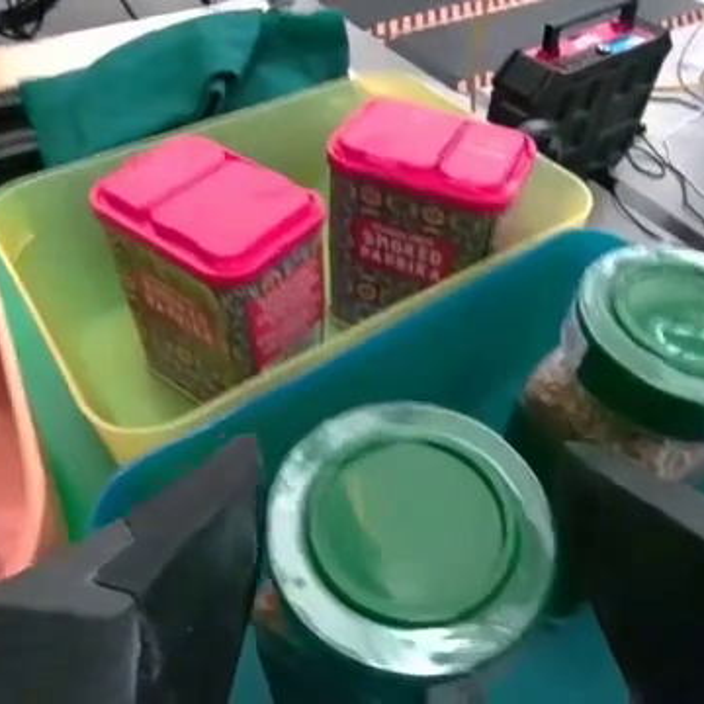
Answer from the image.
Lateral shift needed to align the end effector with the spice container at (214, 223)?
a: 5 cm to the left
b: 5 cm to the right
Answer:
a
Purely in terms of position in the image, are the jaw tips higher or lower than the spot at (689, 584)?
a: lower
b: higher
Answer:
b
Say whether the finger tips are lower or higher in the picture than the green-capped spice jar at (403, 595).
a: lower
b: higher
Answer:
b
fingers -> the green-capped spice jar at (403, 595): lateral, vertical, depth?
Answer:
0 cm to the left; 1 cm down; 3 cm back
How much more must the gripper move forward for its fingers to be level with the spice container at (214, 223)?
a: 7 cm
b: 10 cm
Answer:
b
